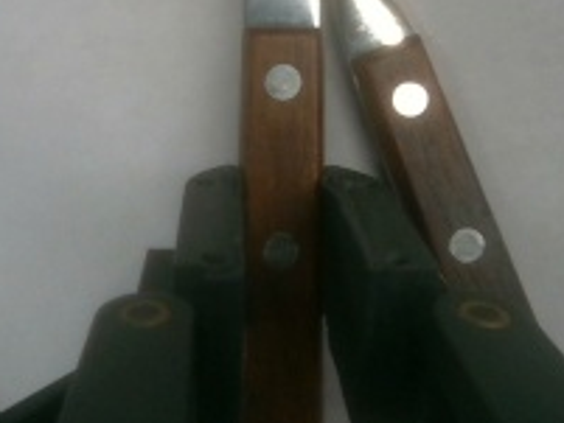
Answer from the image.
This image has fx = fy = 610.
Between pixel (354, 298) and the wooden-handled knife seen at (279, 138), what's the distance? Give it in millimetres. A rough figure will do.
25 millimetres

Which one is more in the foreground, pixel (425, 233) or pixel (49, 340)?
pixel (425, 233)

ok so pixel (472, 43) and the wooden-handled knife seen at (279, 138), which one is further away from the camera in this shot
pixel (472, 43)

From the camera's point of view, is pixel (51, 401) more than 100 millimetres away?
no

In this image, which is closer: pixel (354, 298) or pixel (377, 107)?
pixel (354, 298)

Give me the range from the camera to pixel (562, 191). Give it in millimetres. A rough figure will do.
120 millimetres

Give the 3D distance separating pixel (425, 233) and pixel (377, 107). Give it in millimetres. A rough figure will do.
26 millimetres

